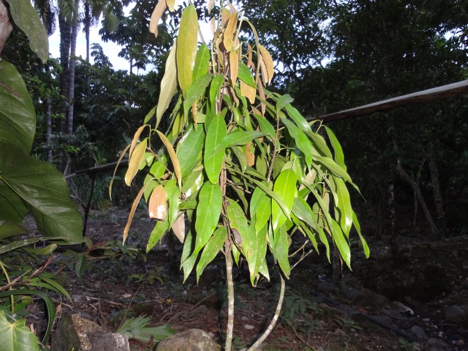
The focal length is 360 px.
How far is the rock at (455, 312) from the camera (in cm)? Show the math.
Edge pixels: (444, 312), (466, 313)
Real span ≈ 21.0 cm
Apparent span = sqrt((466 - 444)^2 + (313 - 312)^2) = 22 px
Distance = focal length * real span / apparent span = 360 * 21.0 / 22 = 343.6 cm
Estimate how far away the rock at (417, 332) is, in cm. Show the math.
Edge pixels: (412, 325), (425, 340)
Real span ≈ 15.9 cm
Apparent span = sqrt((425 - 412)^2 + (340 - 325)^2) = 20 px
Distance = focal length * real span / apparent span = 360 * 15.9 / 20 = 286.2 cm
